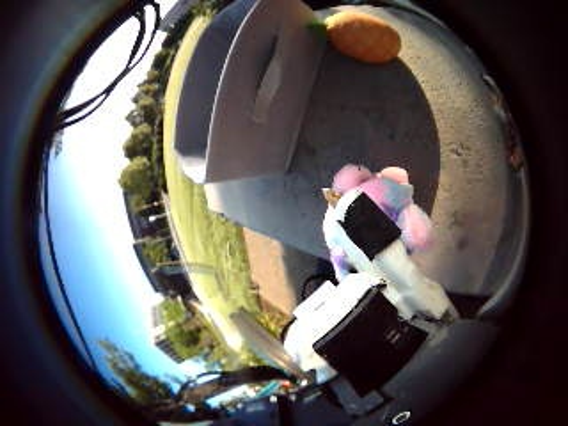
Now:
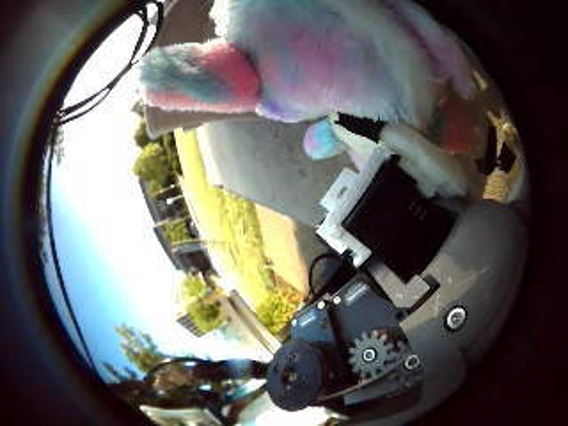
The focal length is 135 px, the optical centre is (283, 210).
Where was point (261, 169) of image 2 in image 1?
[269, 207]
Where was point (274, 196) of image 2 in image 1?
[278, 228]
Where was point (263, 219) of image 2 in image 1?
[251, 244]
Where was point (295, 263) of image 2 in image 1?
[283, 289]
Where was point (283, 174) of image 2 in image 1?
[287, 213]
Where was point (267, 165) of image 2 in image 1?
[274, 205]
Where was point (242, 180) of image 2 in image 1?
[247, 212]
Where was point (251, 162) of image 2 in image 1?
[259, 200]
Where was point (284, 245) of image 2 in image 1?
[271, 270]
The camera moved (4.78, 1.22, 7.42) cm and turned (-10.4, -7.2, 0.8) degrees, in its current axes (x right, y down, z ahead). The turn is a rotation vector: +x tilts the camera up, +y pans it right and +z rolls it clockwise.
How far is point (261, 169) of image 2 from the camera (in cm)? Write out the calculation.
In image 1: (269, 207)
Lens distortion: small
Without the rotation = (269, 207) rotated by (10.4, 7.2, -0.8) degrees = (286, 182)
Disparity in x = 286 - 261 = 25 px
Pixels from centre = 286 - 283 = 3 px
Depth = (focal length * move right - pixels from centre * move ahead) / disparity = (135 * 4.78 - 3 * 7.42) / 25 = (645.3 - 22.26) / 25 = 623.04 / 25 = 24.9 cm
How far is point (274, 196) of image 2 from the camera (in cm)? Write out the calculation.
In image 1: (278, 228)
Lens distortion: small
Without the rotation = (278, 228) rotated by (10.4, 7.2, -0.8) degrees = (295, 203)
Disparity in x = 295 - 274 = 21 px
Pixels from centre = 295 - 283 = 12 px
Depth = (focal length * move right - pixels from centre * move ahead) / disparity = (135 * 4.78 - 12 * 7.42) / 21 = (645.3 - 89.04) / 21 = 556.26 / 21 = 26.5 cm
